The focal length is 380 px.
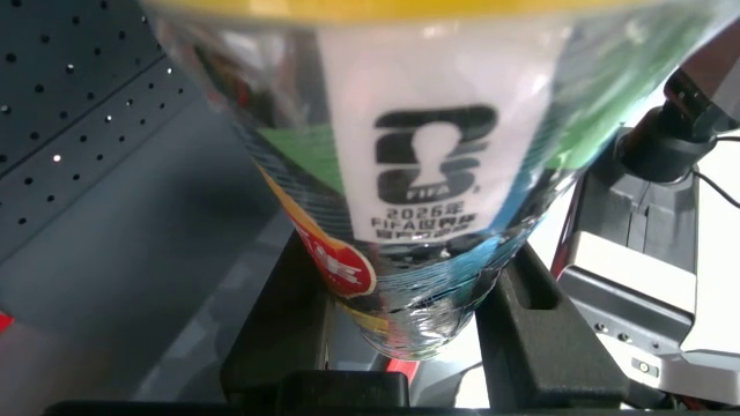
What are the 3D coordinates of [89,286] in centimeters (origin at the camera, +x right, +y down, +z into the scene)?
(-20.5, 5.4, 27.6)

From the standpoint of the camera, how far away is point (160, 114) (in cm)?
36.1

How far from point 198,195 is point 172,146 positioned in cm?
6.7

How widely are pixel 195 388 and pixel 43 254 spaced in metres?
0.166

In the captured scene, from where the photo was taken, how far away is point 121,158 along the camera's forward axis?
340 mm

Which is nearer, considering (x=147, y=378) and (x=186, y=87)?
(x=147, y=378)

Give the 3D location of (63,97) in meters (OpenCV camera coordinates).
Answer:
(-0.225, -0.085, 0.277)

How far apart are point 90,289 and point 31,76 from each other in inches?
5.95

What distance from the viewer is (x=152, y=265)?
28.8 cm

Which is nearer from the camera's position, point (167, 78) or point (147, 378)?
point (147, 378)

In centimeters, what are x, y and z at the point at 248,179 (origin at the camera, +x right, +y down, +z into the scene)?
(-10.8, -3.0, 33.9)

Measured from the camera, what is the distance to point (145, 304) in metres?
0.271

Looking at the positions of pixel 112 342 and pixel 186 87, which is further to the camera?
pixel 186 87

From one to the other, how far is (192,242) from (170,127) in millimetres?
135

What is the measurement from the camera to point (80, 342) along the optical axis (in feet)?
0.834

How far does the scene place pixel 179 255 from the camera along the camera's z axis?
11.55 inches

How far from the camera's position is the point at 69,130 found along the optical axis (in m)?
0.289

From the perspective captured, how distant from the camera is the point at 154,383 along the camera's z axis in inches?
9.56

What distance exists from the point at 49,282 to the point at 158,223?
3.26 inches

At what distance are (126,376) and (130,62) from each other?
0.245m

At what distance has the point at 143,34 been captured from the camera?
0.314 m
